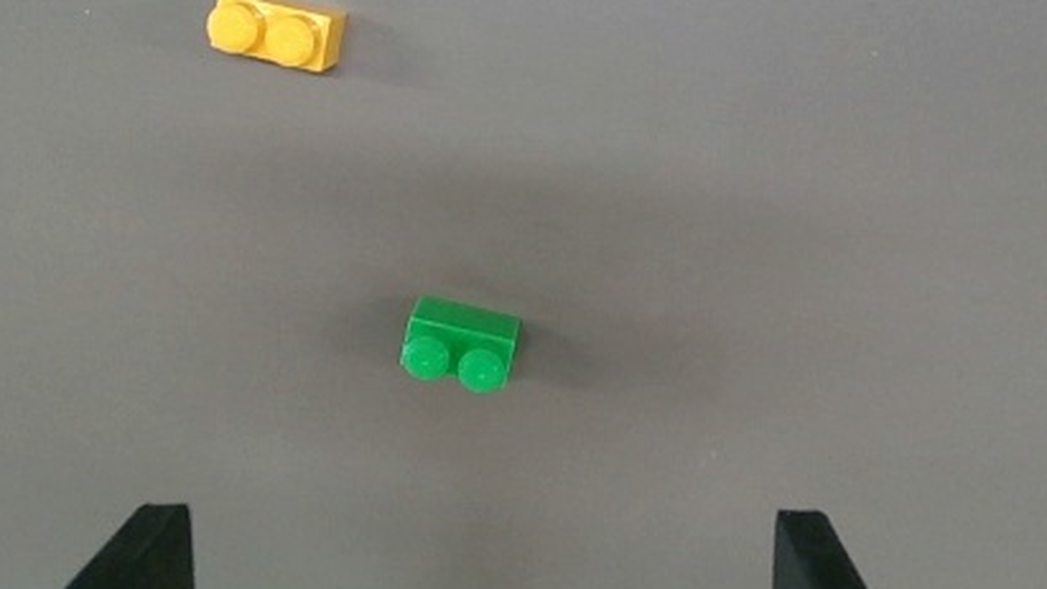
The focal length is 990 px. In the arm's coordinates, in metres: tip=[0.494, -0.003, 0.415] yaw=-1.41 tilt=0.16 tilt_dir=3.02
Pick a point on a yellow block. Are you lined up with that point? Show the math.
Yellow block: pixel (276, 31)
Going straight down, the gripper lands at: (564, 92)
Error right in the image ~ -0.152 m
Error up in the image ~ 0.042 m
Image right, in the arm's axes = (cos(yaw), sin(yaw)) = (cos(-1.41), sin(-1.41)) = (0.160, -0.987)
Image up, in the arm's axes = (-sin(yaw), cos(yaw)) = (0.987, 0.160)
Move = error right * image right + error up * image up = -0.152 * (0.160, -0.987) + 0.042 * (0.987, 0.160) = (0.017, 0.157) m
Goal = tip + move = (0.494, -0.003) + (0.017, 0.157) = (0.511, 0.154) m
Distance to move = sqrt(0.017**2 + 0.157**2) = 0.158 m
Lined up (within 0.02 m)? 0.158 >= 0.02, so no
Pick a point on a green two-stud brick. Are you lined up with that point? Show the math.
Green two-stud brick: pixel (462, 345)
Going straight down, the gripper lands at: (564, 92)
Error right in the image ~ -0.059 m
Error up in the image ~ -0.137 m
Image right, in the arm's axes = (cos(yaw), sin(yaw)) = (cos(-1.41), sin(-1.41)) = (0.160, -0.987)
Image up, in the arm's axes = (-sin(yaw), cos(yaw)) = (0.987, 0.160)
Move = error right * image right + error up * image up = -0.059 * (0.160, -0.987) + (-0.137) * (0.987, 0.160) = (-0.145, 0.036) m
Goal = tip + move = (0.494, -0.003) + (-0.145, 0.036) = (0.349, 0.033) m
Distance to move = sqrt((-0.145)**2 + 0.036**2) = 0.149 m
Lined up (within 0.02 m)? 0.149 >= 0.02, so no
